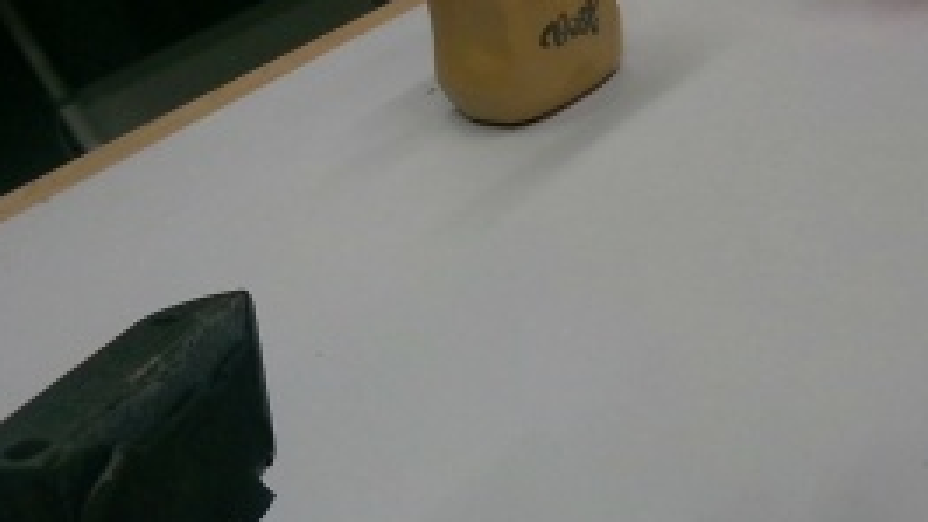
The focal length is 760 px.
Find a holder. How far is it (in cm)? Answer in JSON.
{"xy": [516, 29], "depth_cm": 29.7}
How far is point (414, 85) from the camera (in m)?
0.388
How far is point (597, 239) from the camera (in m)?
0.254
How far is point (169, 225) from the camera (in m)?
0.329
